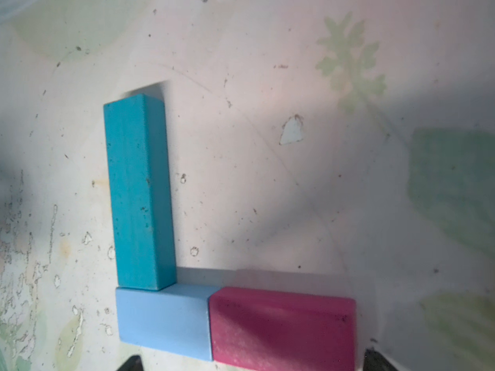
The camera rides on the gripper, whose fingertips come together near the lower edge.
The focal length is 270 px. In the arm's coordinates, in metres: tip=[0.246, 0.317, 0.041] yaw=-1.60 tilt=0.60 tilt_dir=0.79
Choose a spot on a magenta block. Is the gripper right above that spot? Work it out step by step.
Magenta block: pixel (282, 336)
Where the gripper would land: (270, 343)
Offset right in the picture ≈ 0.005 m
Offset up in the picture ≈ 0.004 m
Picture right, in the arm's axes = (cos(yaw), sin(yaw)) = (cos(-1.60), sin(-1.60)) = (-0.029, -1.000)
Picture up, in the arm's axes = (-sin(yaw), cos(yaw)) = (1.000, -0.029)
Move = offset right × picture right + offset up × picture up = 0.005 × (-0.029, -1.000) + 0.004 × (1.000, -0.029) = (0.004, -0.005) m
New position = tip + move = (0.246, 0.317) + (0.004, -0.005) = (0.250, 0.312) m
Distance to move = √(0.004² + (-0.005)²) = 0.006 m
Lined up (within 0.02 m)? 0.006 < 0.02, so yes
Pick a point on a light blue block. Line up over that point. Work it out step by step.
Light blue block: pixel (164, 321)
Where the gripper would land: (270, 343)
Offset right in the picture ≈ -0.054 m
Offset up in the picture ≈ -0.003 m
Picture right, in the arm's axes = (cos(yaw), sin(yaw)) = (cos(-1.60), sin(-1.60)) = (-0.029, -1.000)
Picture up, in the arm's axes = (-sin(yaw), cos(yaw)) = (1.000, -0.029)
Move = offset right × picture right + offset up × picture up = -0.054 × (-0.029, -1.000) + (-0.003) × (1.000, -0.029) = (-0.001, 0.054) m
New position = tip + move = (0.246, 0.317) + (-0.001, 0.054) = (0.245, 0.371) m
Distance to move = √((-0.001)² + 0.054²) = 0.054 m
Lined up before moving (within 0.02 m)? 0.054 ≥ 0.02, so no
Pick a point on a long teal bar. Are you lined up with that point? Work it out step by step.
Long teal bar: pixel (139, 192)
Where the gripper would land: (270, 343)
Offset right in the picture ≈ -0.067 m
Offset up in the picture ≈ 0.055 m
Picture right, in the arm's axes = (cos(yaw), sin(yaw)) = (cos(-1.60), sin(-1.60)) = (-0.029, -1.000)
Picture up, in the arm's axes = (-sin(yaw), cos(yaw)) = (1.000, -0.029)
Move = offset right × picture right + offset up × picture up = -0.067 × (-0.029, -1.000) + 0.055 × (1.000, -0.029) = (0.057, 0.065) m
New position = tip + move = (0.246, 0.317) + (0.057, 0.065) = (0.303, 0.382) m
Distance to move = √(0.057² + 0.065²) = 0.086 m
Lined up (within 0.02 m)? 0.086 ≥ 0.02, so no
